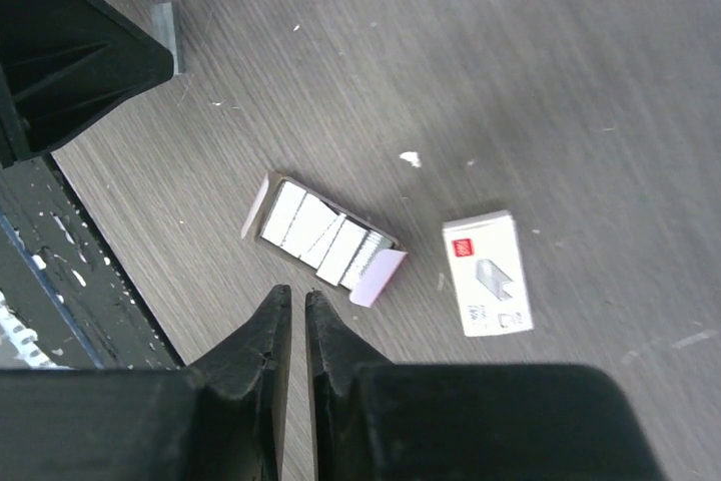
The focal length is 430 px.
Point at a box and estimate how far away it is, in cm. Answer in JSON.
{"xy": [480, 237], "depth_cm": 19.4}
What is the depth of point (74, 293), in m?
0.301
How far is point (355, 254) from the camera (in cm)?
21.9
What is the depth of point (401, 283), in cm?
23.0
